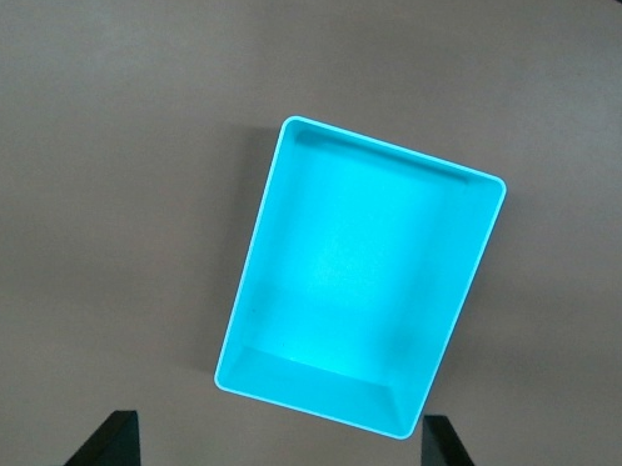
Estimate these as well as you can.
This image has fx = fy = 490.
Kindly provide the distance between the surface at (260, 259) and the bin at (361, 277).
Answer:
0.130 m
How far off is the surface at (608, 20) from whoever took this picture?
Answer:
0.551 m
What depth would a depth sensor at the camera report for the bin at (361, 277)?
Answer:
0.623 m
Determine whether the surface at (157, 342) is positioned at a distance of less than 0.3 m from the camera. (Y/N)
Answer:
N
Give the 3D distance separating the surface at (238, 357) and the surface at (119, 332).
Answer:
0.172 m
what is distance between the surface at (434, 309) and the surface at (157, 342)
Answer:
0.371 m
